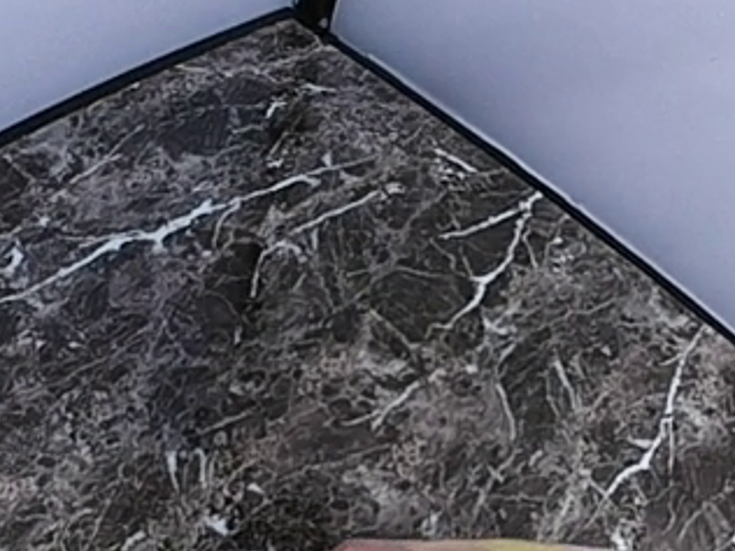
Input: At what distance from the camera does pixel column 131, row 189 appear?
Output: 55.3 centimetres
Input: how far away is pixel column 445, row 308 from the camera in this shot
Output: 54.8 centimetres
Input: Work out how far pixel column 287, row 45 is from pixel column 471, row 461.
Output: 42.2 centimetres
